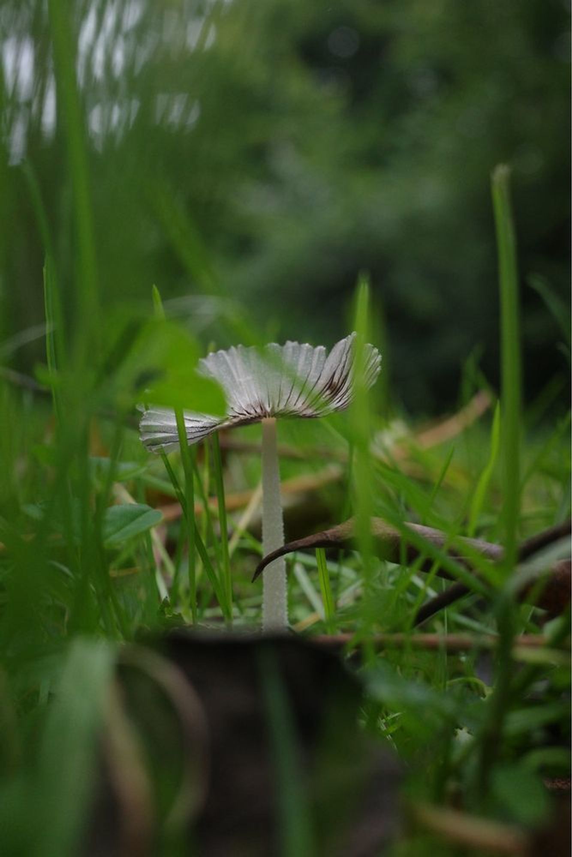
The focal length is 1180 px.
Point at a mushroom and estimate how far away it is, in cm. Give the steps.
Position in the image: (268, 402)
Edge pixels: (263, 628), (286, 343)
Size in pixels = sqrt((286 - 263)**2 + (628 - 343)**2) = 286 px
True size ~ 5.2 cm
Distance from the camera = focal length * true size / size in pixels = 1180 * 5.2 / 286 = 21.5 cm
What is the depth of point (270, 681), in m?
0.152
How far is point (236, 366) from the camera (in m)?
0.219
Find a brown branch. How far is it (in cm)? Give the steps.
Position in the image: (389, 545)
Edge pixels: (267, 553), (501, 548)
Size in pixels = sqrt((501 - 267)**2 + (553 - 548)**2) = 234 px
True size ~ 4.0 cm
Distance from the camera = focal length * true size / size in pixels = 1180 * 4.0 / 234 = 20.2 cm
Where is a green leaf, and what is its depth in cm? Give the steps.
Position in the image: (170, 370)
Edge pixels: (137, 337), (216, 415)
Size in pixels = sqrt((216 - 137)**2 + (415 - 337)**2) = 111 px
True size ~ 1.5 cm
Distance from the camera = focal length * true size / size in pixels = 1180 * 1.5 / 111 = 15.9 cm
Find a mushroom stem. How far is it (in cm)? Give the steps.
Position in the image: (272, 534)
Edge pixels: (269, 417), (276, 630)
Size in pixels = sqrt((276 - 269)**2 + (630 - 417)**2) = 213 px
True size ~ 3.8 cm
Distance from the camera = focal length * true size / size in pixels = 1180 * 3.8 / 213 = 21.1 cm
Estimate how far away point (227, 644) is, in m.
0.154
